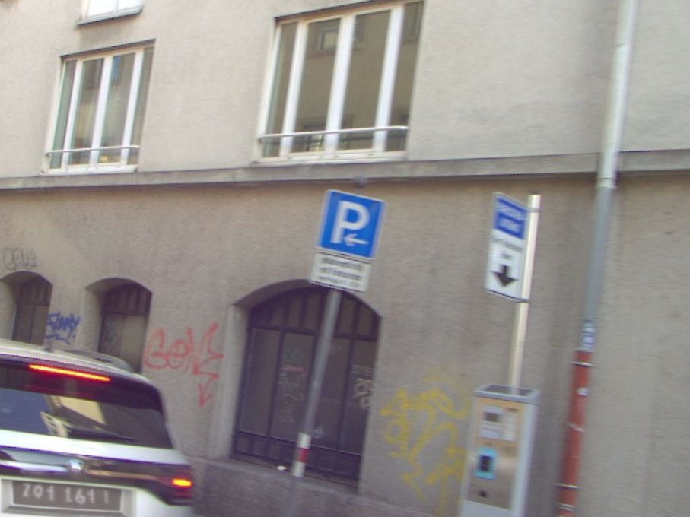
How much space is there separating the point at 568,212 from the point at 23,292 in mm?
7221

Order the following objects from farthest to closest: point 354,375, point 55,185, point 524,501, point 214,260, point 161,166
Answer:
point 55,185 → point 161,166 → point 214,260 → point 354,375 → point 524,501

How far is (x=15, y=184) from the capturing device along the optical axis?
380 inches

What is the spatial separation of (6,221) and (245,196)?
12.9 feet

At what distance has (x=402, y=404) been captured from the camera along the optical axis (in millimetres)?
6863

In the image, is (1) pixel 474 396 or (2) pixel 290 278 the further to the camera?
(2) pixel 290 278

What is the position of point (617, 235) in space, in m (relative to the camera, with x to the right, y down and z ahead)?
(2.11, -0.15, 6.43)

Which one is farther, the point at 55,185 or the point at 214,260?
the point at 55,185

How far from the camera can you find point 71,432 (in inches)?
130

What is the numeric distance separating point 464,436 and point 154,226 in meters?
4.23

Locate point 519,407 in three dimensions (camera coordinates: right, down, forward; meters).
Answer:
(1.28, 1.09, 5.82)

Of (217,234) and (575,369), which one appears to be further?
(217,234)

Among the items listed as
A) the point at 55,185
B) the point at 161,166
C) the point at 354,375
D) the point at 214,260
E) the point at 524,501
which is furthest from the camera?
the point at 55,185

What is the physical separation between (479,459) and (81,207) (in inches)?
231

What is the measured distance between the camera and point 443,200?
23.3 ft

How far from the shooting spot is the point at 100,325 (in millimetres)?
9230

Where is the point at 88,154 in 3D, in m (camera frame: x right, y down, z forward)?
(-3.40, -1.34, 9.76)

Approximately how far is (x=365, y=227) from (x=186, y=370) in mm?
3402

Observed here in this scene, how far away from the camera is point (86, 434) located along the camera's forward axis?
333 centimetres

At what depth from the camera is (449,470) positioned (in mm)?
6524

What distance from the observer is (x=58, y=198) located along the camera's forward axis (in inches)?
370

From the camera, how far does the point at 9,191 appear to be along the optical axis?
9.73m

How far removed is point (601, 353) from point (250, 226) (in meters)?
3.62
